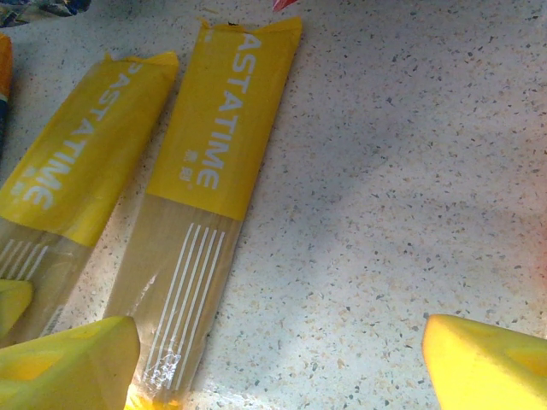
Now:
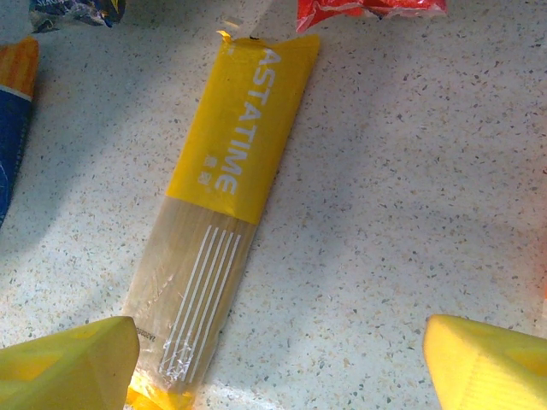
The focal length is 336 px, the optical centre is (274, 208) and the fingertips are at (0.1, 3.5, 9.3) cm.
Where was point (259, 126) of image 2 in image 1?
[240, 116]
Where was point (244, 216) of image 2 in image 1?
[228, 212]
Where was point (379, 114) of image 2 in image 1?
[368, 98]
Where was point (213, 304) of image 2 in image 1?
[198, 306]
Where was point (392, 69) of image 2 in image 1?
[380, 50]
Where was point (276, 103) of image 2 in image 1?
[258, 91]
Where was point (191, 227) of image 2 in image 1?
[172, 226]
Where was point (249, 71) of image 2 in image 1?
[228, 58]
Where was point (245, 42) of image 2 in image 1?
[224, 28]
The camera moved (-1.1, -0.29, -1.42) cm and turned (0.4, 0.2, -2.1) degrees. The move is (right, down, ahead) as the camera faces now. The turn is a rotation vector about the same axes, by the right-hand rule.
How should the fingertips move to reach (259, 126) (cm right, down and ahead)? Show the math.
In image 1: (240, 116)
Lens distortion: small
Without the rotation = (240, 116) rotated by (-0.4, -0.2, 2.1) degrees = (242, 117)
Disparity in x = 242 - 259 = -17 px
Pixels from centre = 242 - 274 = -32 px
Depth = (focal length * move right - pixels from centre * move ahead) / disparity = (336 * (-1.1) - (-32) * (-1.42)) / (-17) = (-369.6 - 45.44) / (-17) = -415.04 / (-17) = 24.4 cm
Right of the camera = (x - centre x) * depth / focal length = (259 - 274) * 24.4 / 336 = -1.1 cm
Down from the camera = (y - centre y) * depth / focal length = (126 - 208) * 24.4 / 336 = -6.0 cm
From the fingertips = (right, down, depth) - fingertips = (-1.1, -6.0, 24.4) - (0.1, 3.5, 9.3) = (-1.2, -9.5, 15.1) cm
Would the fingertips close on that exact spot? no
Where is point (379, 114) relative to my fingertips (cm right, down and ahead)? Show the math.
In image 1: (368, 98)
Lens distortion: small
Without the rotation = (368, 98) rotated by (-0.4, -0.2, 2.1) degrees = (370, 104)
Disparity in y = 104 - 114 = -10 px
Pixels from centre = 104 - 208 = -104 px
Depth = (focal length * move down - pixels from centre * move ahead) / disparity = (336 * (-0.29) - (-104) * (-1.42)) / (-10) = (-97.44 - 147.68) / (-10) = -245.12 / (-10) = 24.5 cm
Right of the camera = (x - centre x) * depth / focal length = (379 - 274) * 24.5 / 336 = 7.7 cm
Down from the camera = (y - centre y) * depth / focal length = (114 - 208) * 24.5 / 336 = -6.9 cm
From the fingertips = (right, down, depth) - fingertips = (7.7, -6.9, 24.5) - (0.1, 3.5, 9.3) = (7.6, -10.4, 15.2) cm
Would the fingertips close on that exact spot? no
